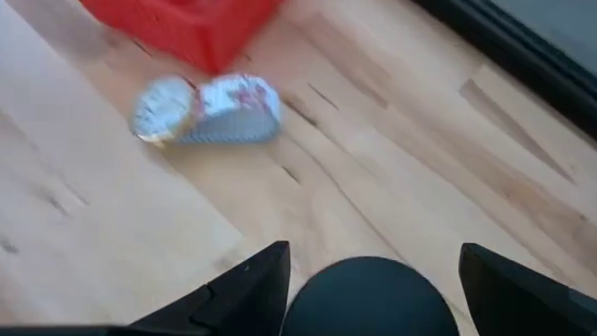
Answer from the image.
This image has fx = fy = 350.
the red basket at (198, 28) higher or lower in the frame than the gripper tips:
higher
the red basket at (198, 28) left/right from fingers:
left 8.3cm
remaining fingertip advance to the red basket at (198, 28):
9.8cm
